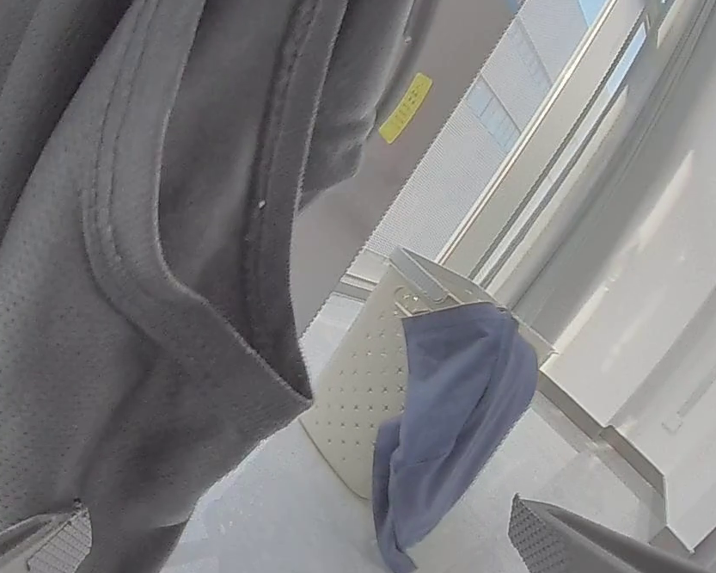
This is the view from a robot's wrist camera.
- depth of point column 547, row 252: 82.4 in
- point column 383, row 372 camera depth: 25.1 in
- distance from camera to point column 643, row 457: 80.1 in
- estimated 3D distance, point column 383, row 372 to point column 346, row 566: 10.7 in
- line length point column 547, row 252 to point column 410, row 156: 77.3 in
- point column 410, row 156 camera depth: 13.1 in
- point column 346, row 566 camera distance: 20.9 in
